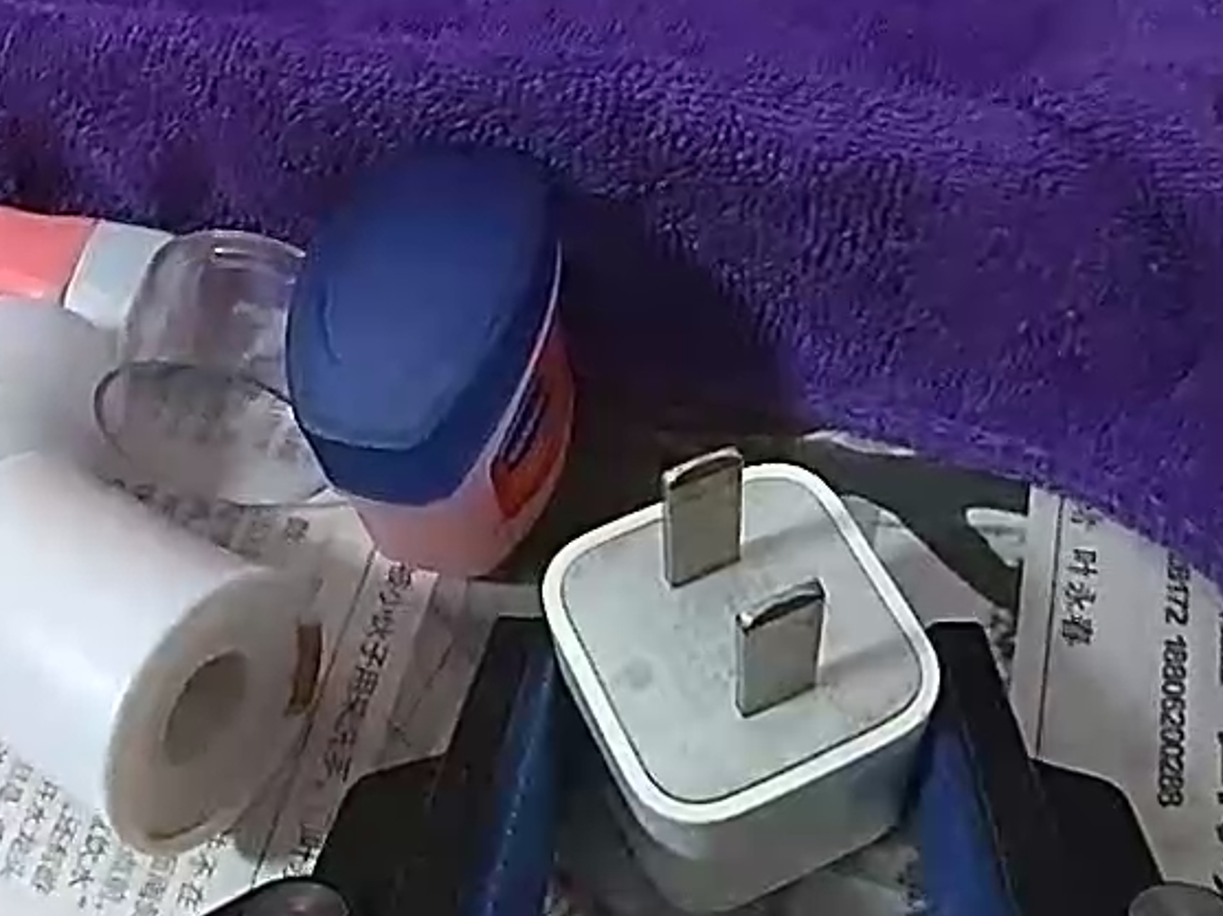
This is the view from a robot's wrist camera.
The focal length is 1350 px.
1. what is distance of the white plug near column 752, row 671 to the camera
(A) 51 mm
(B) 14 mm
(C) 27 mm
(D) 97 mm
(D) 97 mm
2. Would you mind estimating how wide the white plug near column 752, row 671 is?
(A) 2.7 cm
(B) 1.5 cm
(A) 2.7 cm
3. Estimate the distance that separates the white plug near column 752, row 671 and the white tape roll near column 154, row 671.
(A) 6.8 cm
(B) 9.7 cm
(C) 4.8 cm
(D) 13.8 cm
(C) 4.8 cm
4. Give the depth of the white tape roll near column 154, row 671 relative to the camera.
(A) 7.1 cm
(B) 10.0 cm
(B) 10.0 cm
